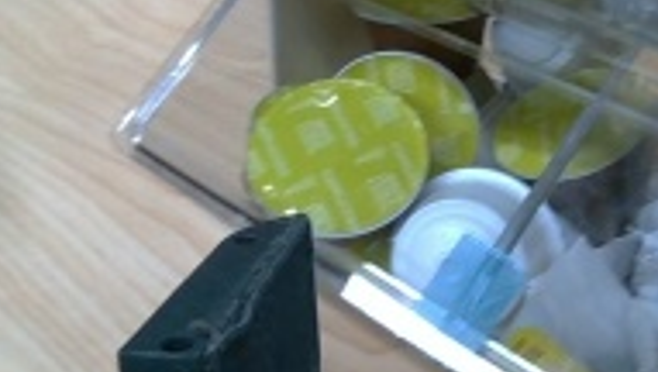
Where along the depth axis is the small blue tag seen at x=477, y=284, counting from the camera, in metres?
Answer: 0.173
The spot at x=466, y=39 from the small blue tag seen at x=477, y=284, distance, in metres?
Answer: 0.098
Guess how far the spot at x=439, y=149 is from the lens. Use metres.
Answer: 0.235
